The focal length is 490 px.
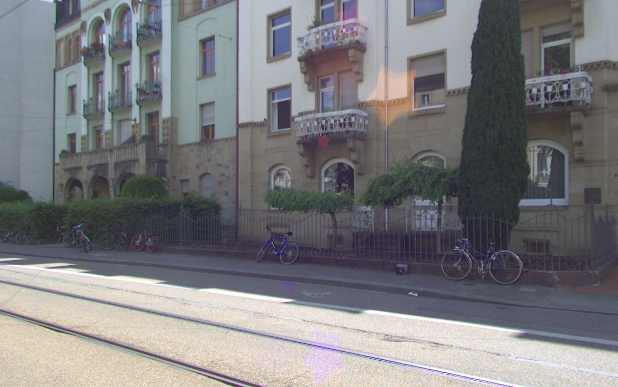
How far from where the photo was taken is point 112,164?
27679 mm

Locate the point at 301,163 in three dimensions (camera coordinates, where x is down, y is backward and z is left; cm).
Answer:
(-127, -2142, 35)

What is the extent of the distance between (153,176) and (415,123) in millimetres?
14655

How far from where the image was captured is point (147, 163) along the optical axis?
1019 inches

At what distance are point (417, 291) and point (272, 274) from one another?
3.93m

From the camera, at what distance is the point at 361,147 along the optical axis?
19.4 metres

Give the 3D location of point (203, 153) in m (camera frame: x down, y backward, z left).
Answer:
(-2.06, -25.93, 5.66)

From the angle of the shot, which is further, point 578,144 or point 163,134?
point 163,134

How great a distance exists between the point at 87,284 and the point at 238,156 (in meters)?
14.0

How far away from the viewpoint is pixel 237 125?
24.3 m

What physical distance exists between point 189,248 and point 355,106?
8.46 m

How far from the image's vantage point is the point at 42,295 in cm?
904

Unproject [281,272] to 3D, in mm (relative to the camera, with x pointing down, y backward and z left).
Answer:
(1985, -12517, 706)

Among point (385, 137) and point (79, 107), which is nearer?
point (385, 137)

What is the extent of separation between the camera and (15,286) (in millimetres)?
10364

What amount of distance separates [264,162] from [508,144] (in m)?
14.0

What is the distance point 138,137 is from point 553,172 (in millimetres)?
22432

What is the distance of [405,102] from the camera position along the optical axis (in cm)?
1878

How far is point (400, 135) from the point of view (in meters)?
19.0

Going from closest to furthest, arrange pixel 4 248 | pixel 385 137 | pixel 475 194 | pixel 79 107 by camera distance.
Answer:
1. pixel 475 194
2. pixel 385 137
3. pixel 4 248
4. pixel 79 107

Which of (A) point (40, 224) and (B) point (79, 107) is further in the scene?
(B) point (79, 107)

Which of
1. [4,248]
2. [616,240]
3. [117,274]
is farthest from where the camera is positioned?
[4,248]

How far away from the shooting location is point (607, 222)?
12061 millimetres
